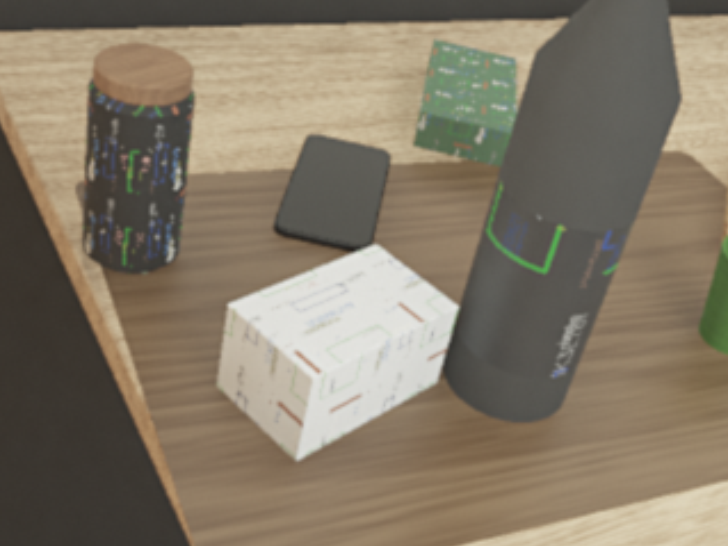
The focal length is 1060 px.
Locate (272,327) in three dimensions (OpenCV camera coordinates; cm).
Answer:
(-5.3, 3.2, 62.2)

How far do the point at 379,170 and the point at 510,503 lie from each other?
363 millimetres

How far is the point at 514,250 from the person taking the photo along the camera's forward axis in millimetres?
626

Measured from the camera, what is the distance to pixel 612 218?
0.60 m

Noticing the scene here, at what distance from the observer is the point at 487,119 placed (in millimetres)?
959

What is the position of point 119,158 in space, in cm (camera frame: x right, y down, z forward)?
(-15.5, -7.3, 68.5)

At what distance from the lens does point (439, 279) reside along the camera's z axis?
808mm

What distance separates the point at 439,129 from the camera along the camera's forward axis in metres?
0.95

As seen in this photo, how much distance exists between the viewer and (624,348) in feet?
2.56

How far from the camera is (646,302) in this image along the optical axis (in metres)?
0.83

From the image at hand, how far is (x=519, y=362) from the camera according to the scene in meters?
0.66

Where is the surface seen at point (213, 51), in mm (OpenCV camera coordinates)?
(-148, -219, 1051)

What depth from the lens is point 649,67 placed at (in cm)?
55.7
